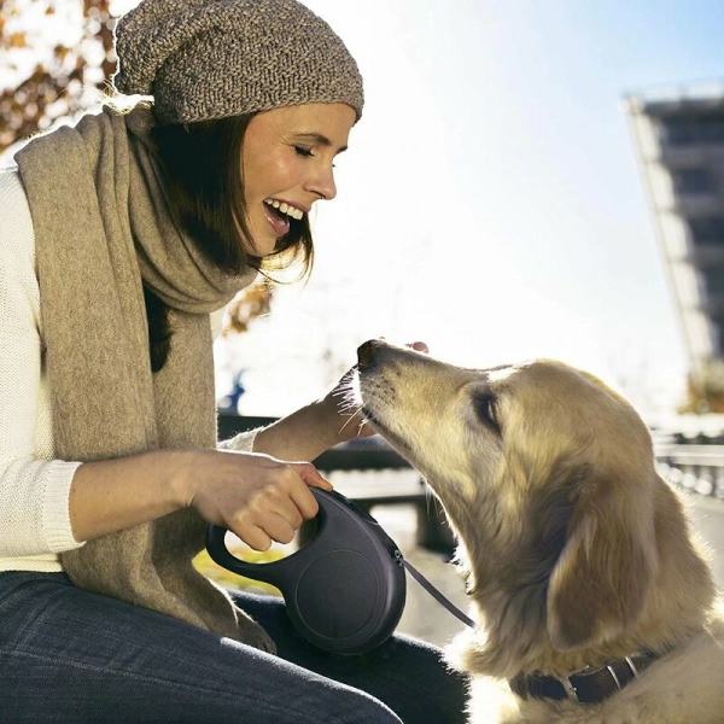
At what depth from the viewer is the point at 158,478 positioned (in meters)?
2.19

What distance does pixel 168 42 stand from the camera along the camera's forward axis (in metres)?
2.60

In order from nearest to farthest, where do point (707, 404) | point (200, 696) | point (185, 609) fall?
1. point (200, 696)
2. point (185, 609)
3. point (707, 404)

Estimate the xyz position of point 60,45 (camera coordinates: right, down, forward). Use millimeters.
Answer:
(-1837, -1933, 6180)

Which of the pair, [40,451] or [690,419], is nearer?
[40,451]

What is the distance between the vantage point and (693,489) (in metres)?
16.2

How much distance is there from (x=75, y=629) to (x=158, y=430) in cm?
68

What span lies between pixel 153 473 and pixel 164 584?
60cm

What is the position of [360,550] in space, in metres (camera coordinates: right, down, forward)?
(0.00, 0.49, 2.62)

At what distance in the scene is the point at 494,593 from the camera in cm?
278

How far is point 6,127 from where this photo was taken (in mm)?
6352

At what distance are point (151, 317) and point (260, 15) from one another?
86cm

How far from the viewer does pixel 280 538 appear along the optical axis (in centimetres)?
215

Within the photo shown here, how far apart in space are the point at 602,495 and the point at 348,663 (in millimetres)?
885

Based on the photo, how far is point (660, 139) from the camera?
6919 centimetres

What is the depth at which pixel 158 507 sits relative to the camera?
2.21 m

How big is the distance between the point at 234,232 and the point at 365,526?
0.86 m

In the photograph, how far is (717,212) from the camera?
70.7 metres

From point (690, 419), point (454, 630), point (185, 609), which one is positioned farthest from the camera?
point (690, 419)

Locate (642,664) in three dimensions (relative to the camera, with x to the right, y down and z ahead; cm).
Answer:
(68, 73, 245)

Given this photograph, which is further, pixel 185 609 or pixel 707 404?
pixel 707 404

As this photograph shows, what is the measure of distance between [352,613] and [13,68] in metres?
4.96

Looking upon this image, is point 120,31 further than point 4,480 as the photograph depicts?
Yes
